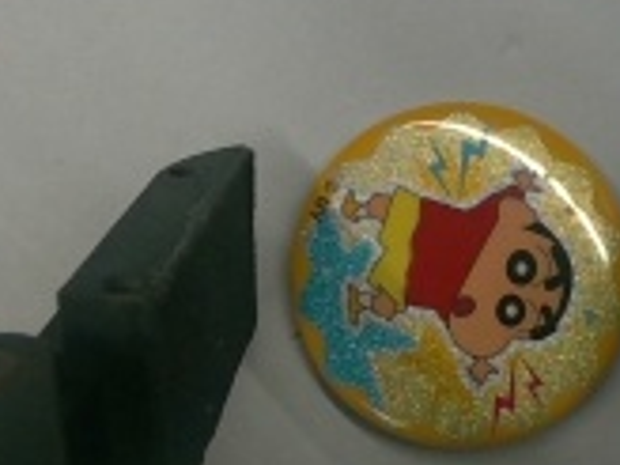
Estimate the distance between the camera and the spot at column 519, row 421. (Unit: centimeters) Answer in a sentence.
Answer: The depth is 10.1 cm.
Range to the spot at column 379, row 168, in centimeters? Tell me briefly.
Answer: About 10.5 cm from the camera.
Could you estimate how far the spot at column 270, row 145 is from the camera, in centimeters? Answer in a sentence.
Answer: It's about 11.2 cm away.
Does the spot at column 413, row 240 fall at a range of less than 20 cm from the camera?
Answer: yes
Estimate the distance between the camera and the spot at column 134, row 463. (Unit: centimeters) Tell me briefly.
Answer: Looks like 6.6 cm.
